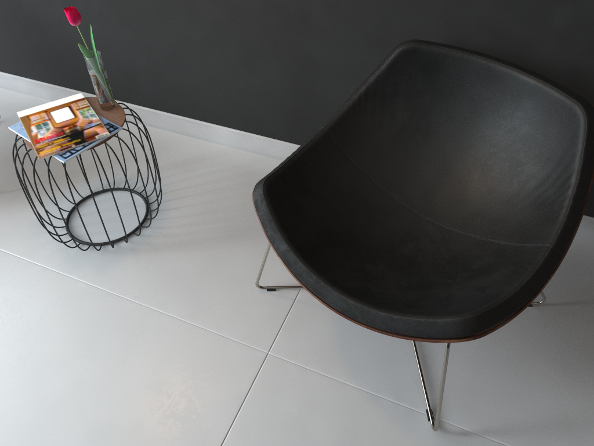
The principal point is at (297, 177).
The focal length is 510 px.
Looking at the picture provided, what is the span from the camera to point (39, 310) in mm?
1656

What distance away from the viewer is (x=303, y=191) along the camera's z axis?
4.96ft

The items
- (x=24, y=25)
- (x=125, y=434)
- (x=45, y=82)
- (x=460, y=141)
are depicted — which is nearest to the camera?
(x=125, y=434)

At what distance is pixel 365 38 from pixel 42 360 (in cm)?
143

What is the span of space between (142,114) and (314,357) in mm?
1433

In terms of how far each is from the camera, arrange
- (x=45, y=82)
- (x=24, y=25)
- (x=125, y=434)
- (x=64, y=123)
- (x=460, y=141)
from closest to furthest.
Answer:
(x=125, y=434), (x=460, y=141), (x=64, y=123), (x=24, y=25), (x=45, y=82)

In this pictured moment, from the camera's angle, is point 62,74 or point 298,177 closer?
point 298,177

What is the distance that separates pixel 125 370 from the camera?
1.50 m

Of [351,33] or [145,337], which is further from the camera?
[351,33]

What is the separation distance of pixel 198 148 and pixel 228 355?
1.04 m

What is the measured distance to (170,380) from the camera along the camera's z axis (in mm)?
1472

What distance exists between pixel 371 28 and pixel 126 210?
1.15 meters

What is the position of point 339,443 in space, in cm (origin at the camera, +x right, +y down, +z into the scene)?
(11, 69, 134)

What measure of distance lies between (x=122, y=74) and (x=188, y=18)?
52 centimetres

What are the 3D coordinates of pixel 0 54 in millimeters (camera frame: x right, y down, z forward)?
(-1480, -611, 2561)

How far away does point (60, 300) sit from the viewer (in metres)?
1.69

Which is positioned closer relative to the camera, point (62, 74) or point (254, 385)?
point (254, 385)

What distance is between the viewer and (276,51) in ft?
6.24

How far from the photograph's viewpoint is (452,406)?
141cm

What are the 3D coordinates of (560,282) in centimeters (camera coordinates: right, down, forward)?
(88, 35, 172)

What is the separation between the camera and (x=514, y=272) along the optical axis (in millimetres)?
1232

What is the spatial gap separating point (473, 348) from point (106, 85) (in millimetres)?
1425

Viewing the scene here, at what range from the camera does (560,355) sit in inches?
59.7
